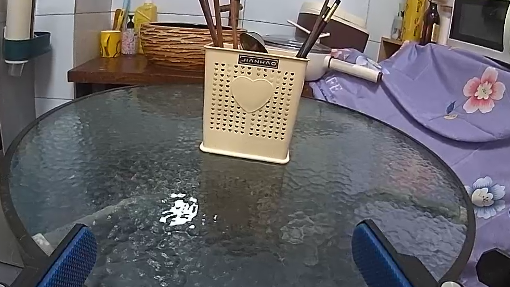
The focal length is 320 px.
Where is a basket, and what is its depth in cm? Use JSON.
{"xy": [252, 91], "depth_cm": 42.9}
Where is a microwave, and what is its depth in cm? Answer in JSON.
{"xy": [481, 23], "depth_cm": 82.1}
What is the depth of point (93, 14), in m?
1.097
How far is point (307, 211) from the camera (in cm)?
35.7
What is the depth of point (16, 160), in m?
0.381
